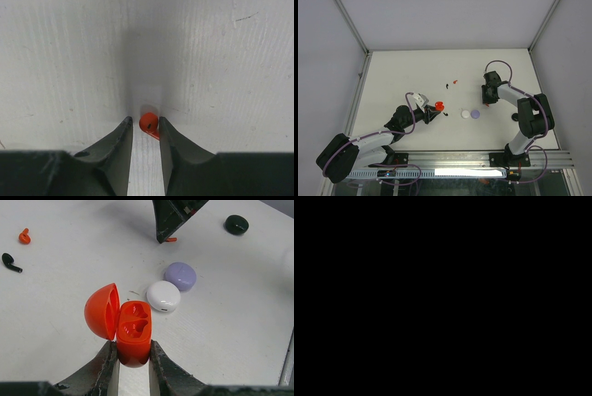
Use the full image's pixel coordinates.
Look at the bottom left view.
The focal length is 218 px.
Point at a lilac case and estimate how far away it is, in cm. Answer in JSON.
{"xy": [180, 275], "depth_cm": 33.0}
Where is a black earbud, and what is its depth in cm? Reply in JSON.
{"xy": [11, 262], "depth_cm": 30.0}
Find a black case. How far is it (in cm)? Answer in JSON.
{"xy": [236, 223], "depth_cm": 44.4}
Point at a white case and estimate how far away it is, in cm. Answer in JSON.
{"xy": [163, 294], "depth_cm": 30.3}
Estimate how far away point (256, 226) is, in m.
0.49
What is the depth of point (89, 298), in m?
0.13
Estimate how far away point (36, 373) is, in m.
0.24
